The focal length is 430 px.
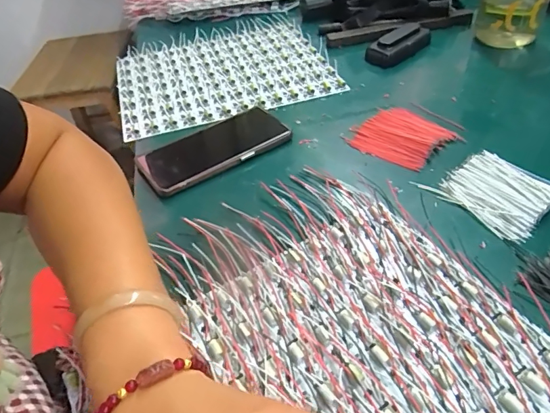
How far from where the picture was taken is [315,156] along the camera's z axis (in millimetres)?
469

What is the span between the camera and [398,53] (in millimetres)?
591

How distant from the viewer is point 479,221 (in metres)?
0.37

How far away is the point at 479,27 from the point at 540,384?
1.798ft

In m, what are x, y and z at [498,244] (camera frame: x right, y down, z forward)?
(0.188, 0.032, 0.352)

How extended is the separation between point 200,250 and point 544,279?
0.28 meters

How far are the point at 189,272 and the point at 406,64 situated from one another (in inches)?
17.11

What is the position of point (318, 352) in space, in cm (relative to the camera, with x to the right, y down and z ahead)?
(3.0, 10.1, 29.8)

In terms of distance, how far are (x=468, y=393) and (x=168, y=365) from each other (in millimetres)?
188

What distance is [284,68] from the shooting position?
60.5cm

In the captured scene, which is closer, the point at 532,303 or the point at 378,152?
the point at 532,303

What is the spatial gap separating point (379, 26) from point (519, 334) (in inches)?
20.15

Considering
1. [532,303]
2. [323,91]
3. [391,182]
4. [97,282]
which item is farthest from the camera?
[323,91]

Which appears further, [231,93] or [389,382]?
[231,93]

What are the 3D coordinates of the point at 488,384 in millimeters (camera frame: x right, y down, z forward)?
(138, 115, 274)

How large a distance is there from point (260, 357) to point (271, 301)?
44 mm

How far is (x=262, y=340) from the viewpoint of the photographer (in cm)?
31.0

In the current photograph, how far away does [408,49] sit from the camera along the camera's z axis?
59.9cm

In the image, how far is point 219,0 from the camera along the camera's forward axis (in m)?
0.76

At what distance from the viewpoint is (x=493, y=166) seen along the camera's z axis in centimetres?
40.2

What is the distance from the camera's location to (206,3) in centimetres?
75.4

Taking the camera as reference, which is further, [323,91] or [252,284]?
[323,91]

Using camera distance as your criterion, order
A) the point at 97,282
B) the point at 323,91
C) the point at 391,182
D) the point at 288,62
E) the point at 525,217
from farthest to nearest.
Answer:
the point at 288,62
the point at 323,91
the point at 391,182
the point at 525,217
the point at 97,282
